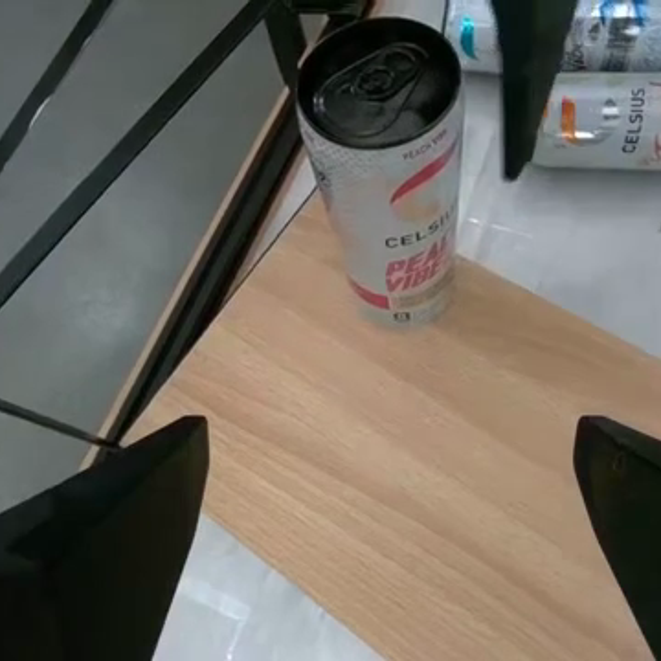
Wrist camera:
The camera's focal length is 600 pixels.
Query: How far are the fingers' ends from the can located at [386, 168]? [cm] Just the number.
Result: 10.9
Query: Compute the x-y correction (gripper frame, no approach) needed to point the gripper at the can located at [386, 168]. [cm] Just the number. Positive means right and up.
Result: (0.7, 4.1)
